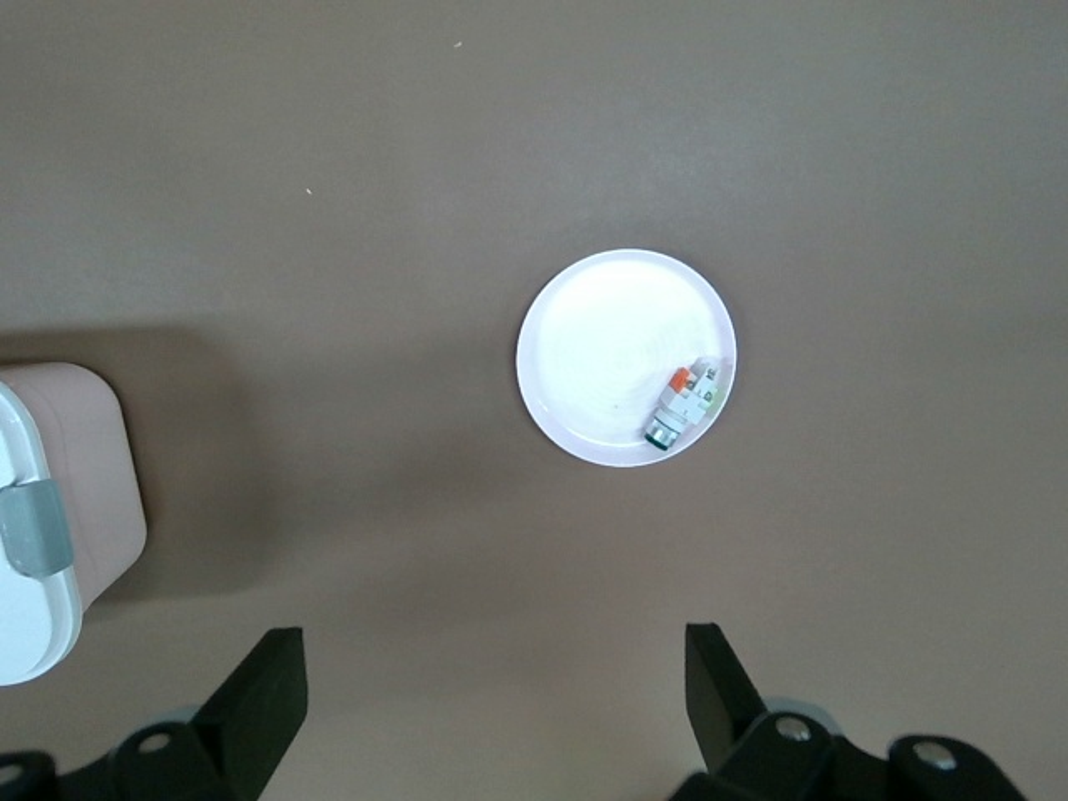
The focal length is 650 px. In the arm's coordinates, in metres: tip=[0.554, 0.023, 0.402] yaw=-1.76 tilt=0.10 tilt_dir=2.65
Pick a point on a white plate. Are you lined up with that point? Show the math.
White plate: at (624, 317)
Going straight down, the gripper lands at: (534, 374)
Offset right in the image ≈ 0.077 m
Offset up in the image ≈ 0.047 m
Image right, in the arm's axes = (cos(yaw), sin(yaw)) = (cos(-1.76), sin(-1.76)) = (-0.188, -0.982)
Image up, in the arm's axes = (-sin(yaw), cos(yaw)) = (0.982, -0.188)
Move = offset right * image right + offset up * image up = 0.077 * (-0.188, -0.982) + 0.047 * (0.982, -0.188) = (0.032, -0.084) m
New position = tip + move = (0.554, 0.023) + (0.032, -0.084) = (0.586, -0.061) m
Distance to move = sqrt(0.032^2 + (-0.084)^2) = 0.090 m
Lined up (within 0.02 m)? 0.090 >= 0.02, so no
